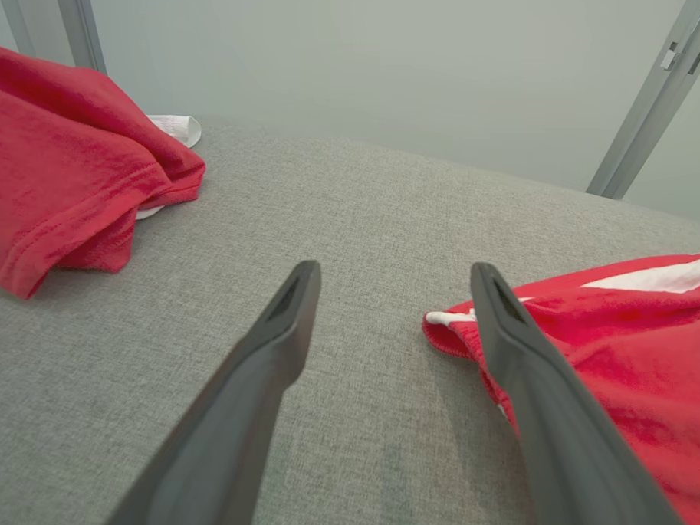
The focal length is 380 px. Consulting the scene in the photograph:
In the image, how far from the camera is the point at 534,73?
561 mm

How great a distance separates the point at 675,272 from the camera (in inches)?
8.52

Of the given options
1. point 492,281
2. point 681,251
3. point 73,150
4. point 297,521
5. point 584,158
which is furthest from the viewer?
point 584,158

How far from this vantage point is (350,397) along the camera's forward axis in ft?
0.57

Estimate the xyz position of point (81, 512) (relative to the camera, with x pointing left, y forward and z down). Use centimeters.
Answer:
(9.7, 13.9, 9.1)

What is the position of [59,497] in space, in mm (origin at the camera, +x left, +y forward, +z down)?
(107, 141, 87)

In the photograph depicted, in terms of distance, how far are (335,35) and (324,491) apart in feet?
2.14

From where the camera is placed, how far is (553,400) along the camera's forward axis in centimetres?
6.5

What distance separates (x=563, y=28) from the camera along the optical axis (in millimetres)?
514

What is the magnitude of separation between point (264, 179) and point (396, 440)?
22.6cm

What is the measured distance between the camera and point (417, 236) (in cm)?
26.6

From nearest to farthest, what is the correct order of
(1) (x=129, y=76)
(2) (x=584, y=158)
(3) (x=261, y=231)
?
(3) (x=261, y=231)
(2) (x=584, y=158)
(1) (x=129, y=76)

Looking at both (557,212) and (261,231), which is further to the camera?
(557,212)

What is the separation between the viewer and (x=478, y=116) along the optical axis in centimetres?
62.2

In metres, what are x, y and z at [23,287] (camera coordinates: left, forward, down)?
(0.157, 0.187, 0.012)

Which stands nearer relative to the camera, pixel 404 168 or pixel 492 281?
pixel 492 281

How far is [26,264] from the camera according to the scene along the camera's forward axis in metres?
0.18

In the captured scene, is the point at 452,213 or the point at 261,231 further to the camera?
the point at 452,213

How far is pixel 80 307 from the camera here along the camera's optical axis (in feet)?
0.66

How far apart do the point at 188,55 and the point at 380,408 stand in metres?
0.76

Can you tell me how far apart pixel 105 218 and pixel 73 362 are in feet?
0.25

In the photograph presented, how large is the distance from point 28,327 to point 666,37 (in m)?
0.77

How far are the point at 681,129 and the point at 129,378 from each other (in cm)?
79.3
